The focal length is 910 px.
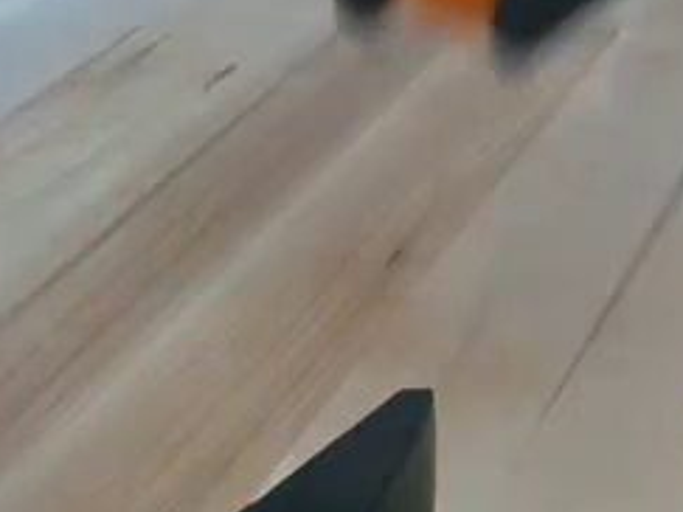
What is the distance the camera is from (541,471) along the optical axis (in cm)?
19.7

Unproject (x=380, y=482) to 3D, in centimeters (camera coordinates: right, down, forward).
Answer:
(0.4, 1.9, 7.8)

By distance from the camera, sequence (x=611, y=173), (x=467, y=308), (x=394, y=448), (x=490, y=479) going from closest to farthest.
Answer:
(x=394, y=448) → (x=490, y=479) → (x=467, y=308) → (x=611, y=173)

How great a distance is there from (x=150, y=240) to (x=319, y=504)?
18.0 centimetres

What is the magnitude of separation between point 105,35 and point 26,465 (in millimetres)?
155

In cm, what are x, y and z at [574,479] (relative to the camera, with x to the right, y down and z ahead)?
(5.2, 4.9, 19.4)

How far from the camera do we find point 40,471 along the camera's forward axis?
0.663 ft

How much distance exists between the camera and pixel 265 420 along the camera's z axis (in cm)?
20.8

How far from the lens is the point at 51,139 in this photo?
274 mm

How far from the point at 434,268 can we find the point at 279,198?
0.160 ft

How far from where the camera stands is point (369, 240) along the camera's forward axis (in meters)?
0.24

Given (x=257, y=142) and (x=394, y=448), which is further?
(x=257, y=142)

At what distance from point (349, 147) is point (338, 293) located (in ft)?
0.18

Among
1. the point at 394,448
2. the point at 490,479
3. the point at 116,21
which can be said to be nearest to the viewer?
the point at 394,448

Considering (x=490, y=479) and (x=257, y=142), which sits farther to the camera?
(x=257, y=142)

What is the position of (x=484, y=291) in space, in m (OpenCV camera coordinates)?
(0.037, 0.009, 0.232)

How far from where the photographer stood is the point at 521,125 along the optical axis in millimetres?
276

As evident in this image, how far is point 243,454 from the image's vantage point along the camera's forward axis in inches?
7.99

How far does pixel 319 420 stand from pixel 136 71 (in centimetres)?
14.0

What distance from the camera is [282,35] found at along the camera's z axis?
30.9cm

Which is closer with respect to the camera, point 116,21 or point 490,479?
point 490,479

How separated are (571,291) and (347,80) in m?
0.10

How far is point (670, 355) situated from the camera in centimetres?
21.6
